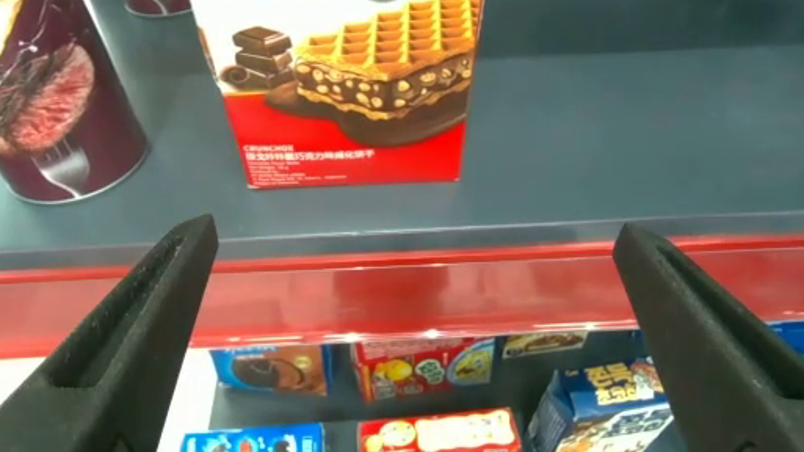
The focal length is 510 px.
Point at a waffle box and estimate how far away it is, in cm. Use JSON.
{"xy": [340, 54], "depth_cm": 18.6}
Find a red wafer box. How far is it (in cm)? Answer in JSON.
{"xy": [445, 449], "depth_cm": 46.2}
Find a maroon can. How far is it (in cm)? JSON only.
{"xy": [0, 40], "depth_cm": 18.0}
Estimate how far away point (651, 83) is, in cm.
27.1
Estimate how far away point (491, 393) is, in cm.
56.0
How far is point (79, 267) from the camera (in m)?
0.21
